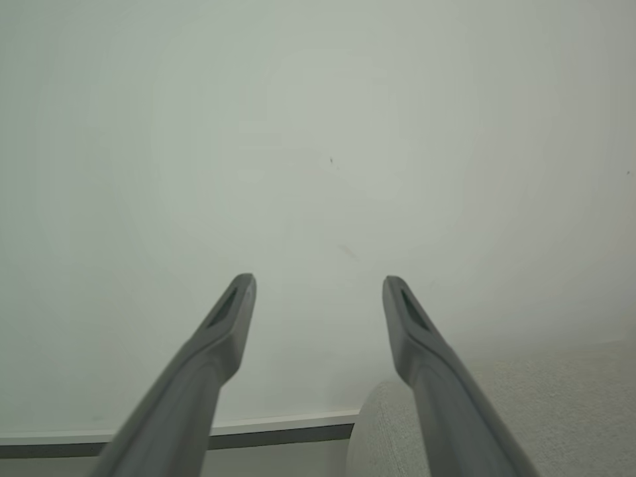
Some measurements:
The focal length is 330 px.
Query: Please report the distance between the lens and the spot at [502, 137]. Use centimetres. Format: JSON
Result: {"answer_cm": 55.6}
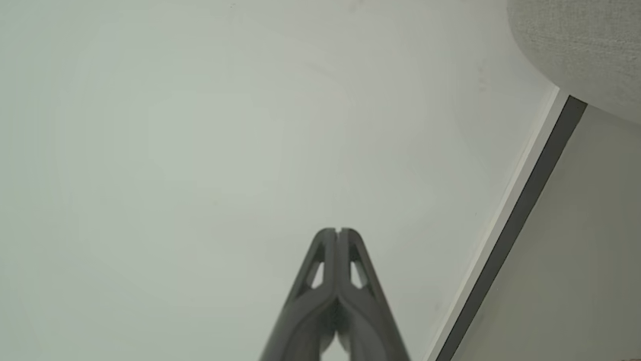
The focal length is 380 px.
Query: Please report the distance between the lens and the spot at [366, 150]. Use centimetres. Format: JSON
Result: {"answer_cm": 66.6}
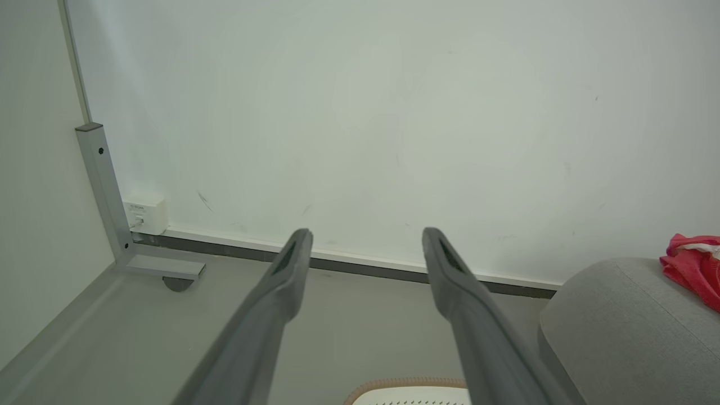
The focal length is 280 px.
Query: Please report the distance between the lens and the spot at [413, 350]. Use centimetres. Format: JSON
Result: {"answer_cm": 65.5}
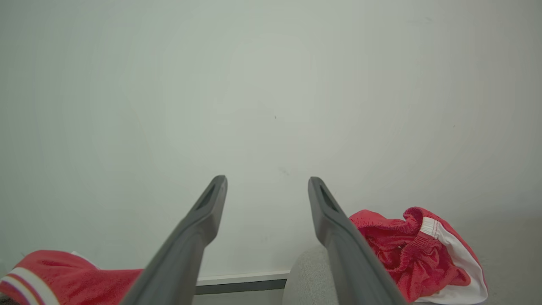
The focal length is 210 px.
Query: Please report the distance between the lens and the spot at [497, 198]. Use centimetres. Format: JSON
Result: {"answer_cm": 67.6}
